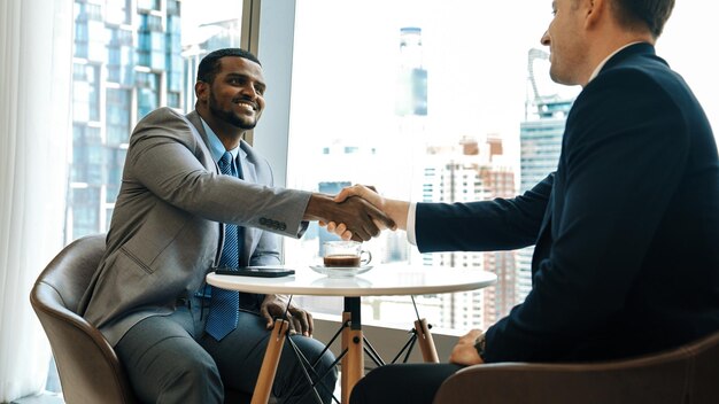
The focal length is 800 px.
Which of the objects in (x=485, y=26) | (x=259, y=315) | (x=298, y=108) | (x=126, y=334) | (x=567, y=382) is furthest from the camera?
(x=298, y=108)

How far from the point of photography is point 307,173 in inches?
146

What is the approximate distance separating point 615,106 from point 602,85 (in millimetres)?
59

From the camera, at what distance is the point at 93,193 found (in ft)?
12.6

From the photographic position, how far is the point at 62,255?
8.08 feet

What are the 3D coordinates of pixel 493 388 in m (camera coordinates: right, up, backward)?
(0.24, -0.33, -1.42)

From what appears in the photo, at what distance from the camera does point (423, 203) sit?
87.7 inches

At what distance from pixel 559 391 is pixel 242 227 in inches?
57.8

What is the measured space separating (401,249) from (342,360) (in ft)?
4.10

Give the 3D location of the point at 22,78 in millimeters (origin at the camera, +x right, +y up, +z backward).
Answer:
(-1502, 550, -3582)

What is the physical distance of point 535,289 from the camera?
4.81 ft

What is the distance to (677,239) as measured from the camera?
1.43 meters

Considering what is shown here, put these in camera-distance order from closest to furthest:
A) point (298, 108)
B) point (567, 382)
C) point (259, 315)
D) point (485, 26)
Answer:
1. point (567, 382)
2. point (259, 315)
3. point (485, 26)
4. point (298, 108)

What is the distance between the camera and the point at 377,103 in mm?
3445

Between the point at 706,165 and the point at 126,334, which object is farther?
the point at 126,334

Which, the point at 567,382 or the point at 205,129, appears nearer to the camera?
the point at 567,382

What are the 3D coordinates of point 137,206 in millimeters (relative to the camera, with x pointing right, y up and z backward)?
(-666, -12, -2410)

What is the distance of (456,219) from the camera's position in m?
2.19

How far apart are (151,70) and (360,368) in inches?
93.5

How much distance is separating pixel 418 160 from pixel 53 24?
1758mm

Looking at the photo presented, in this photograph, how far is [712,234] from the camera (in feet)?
4.71

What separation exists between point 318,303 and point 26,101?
1.60 meters

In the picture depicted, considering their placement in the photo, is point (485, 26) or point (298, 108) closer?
point (485, 26)
